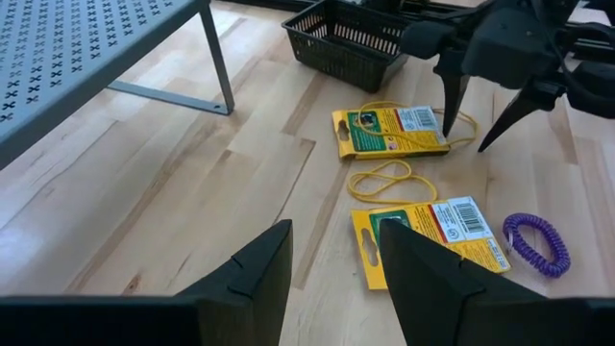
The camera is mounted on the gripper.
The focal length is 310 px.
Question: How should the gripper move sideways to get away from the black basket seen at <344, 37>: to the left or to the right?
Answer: Left.

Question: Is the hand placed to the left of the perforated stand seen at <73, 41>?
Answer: No.

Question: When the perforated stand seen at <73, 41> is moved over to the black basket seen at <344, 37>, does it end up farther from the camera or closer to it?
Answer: Farther.

